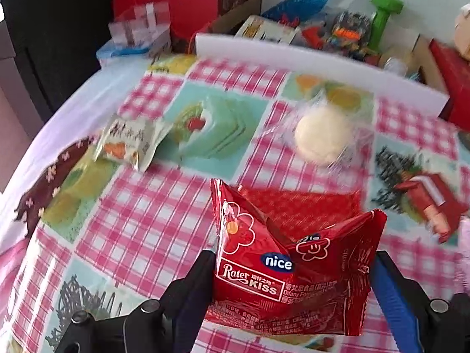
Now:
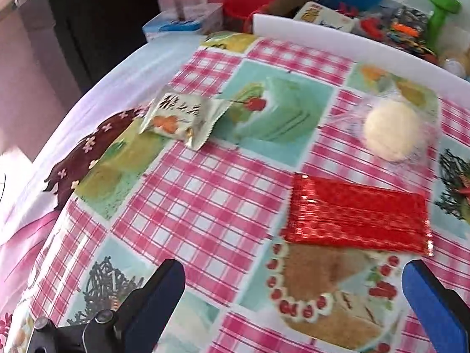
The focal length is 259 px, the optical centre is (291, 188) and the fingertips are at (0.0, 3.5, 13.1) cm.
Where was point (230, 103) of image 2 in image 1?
[171, 126]
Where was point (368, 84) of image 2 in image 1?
[301, 93]
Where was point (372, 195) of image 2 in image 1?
[304, 199]
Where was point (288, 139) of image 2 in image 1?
[225, 154]
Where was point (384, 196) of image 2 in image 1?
[316, 199]
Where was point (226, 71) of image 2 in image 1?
[169, 94]
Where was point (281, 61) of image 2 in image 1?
[219, 79]
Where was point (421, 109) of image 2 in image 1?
[354, 112]
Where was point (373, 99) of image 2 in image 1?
[302, 108]
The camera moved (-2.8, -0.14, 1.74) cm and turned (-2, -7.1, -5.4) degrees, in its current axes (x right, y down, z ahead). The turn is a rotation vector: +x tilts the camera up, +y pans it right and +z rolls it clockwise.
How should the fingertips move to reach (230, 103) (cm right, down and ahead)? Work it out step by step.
Same point in image 1: (171, 126)
Lens distortion: too large to triangulate
Depth by eye: about 23.9 cm
Right of the camera: about -6.0 cm
Down from the camera: about -8.2 cm
Offset = (right, down, depth) - fingertips = (-6.0, -8.2, 23.9) - (0.0, 3.5, 13.1) = (-6.0, -11.7, 10.8) cm
Between the fingers? no
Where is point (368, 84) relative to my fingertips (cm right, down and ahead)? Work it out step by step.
Same point in image 1: (301, 93)
Lens distortion: too large to triangulate
Depth by eye: about 27.2 cm
Right of the camera: about 8.8 cm
Down from the camera: about -11.9 cm
Offset = (right, down, depth) - fingertips = (8.8, -11.9, 27.2) - (0.0, 3.5, 13.1) = (8.8, -15.4, 14.1) cm
Between the fingers? no
